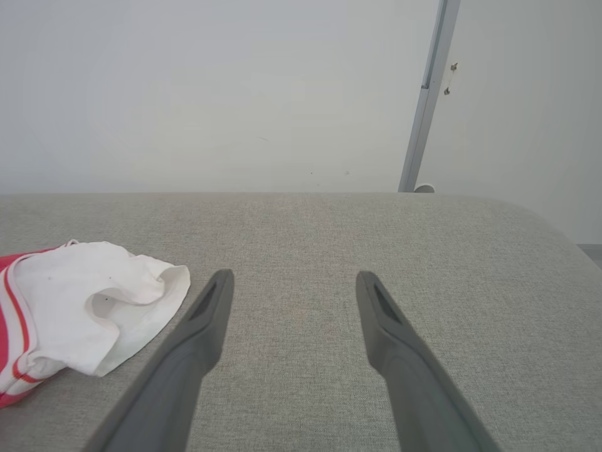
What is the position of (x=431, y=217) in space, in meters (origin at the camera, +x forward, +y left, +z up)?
(0.361, -0.149, 0.010)

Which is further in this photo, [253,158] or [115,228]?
[253,158]

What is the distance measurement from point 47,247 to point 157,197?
0.430ft

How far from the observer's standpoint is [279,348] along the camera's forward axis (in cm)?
21.7

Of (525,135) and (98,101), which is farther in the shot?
(525,135)

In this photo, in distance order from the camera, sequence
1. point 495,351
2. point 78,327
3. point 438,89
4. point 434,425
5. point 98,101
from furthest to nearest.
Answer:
point 438,89 > point 98,101 > point 495,351 > point 78,327 > point 434,425

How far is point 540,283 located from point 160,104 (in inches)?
21.20

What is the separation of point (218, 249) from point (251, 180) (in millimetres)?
291

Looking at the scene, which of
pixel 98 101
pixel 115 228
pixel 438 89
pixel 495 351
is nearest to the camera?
pixel 495 351

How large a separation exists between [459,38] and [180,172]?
0.517 meters

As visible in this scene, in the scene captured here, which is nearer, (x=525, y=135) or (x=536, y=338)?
(x=536, y=338)

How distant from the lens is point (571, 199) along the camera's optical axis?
0.684m

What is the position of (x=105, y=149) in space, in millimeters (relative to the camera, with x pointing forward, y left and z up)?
(517, 334, 132)

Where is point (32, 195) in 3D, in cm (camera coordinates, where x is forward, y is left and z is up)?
(40.1, 36.3, 4.1)

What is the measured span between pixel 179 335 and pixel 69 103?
0.561 metres

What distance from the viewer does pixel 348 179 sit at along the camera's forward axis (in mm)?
575

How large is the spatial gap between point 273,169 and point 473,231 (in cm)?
33.6

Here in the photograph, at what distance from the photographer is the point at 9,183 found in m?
0.543

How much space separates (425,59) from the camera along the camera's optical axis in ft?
1.533

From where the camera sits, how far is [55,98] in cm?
46.5

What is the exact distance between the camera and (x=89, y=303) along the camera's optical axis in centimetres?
20.1

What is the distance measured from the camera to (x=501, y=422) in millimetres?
187

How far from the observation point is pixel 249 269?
276 millimetres
